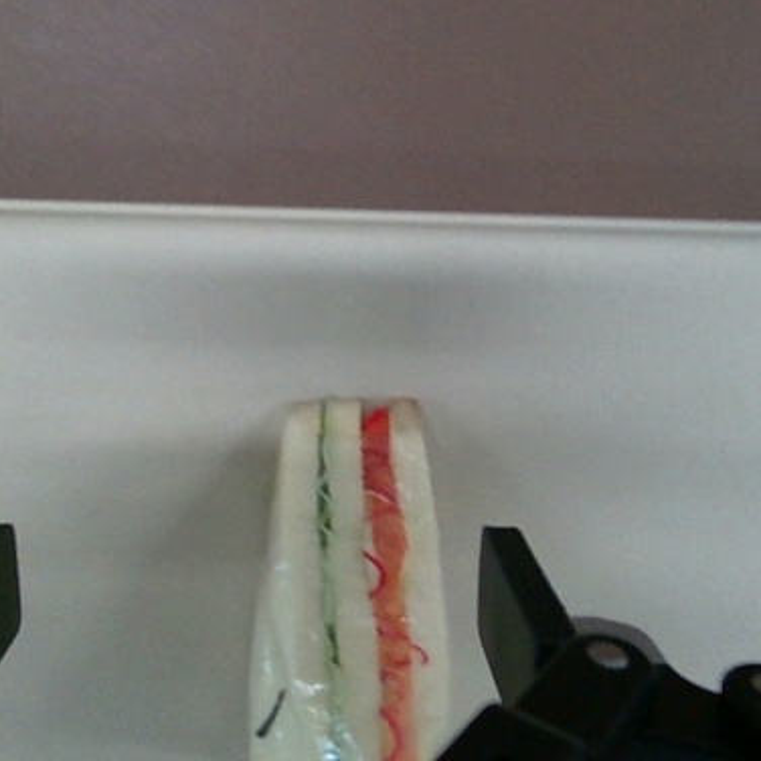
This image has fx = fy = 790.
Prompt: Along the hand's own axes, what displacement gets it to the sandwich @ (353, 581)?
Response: 2.5 cm to the right / 5.4 cm down / 7.6 cm forward

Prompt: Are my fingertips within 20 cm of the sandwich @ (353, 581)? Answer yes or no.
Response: yes

